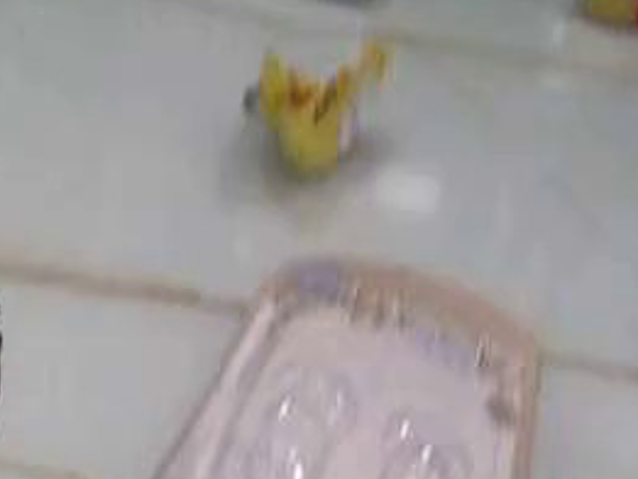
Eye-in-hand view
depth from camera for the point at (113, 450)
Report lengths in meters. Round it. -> roughly 0.26 m
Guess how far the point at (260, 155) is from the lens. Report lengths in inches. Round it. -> roughly 17 in
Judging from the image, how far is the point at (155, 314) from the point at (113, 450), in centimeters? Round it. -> roughly 7 cm
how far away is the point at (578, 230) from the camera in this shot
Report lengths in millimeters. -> roughly 410 mm
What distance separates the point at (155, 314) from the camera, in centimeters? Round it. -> roughly 32 cm
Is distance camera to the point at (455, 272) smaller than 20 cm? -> no
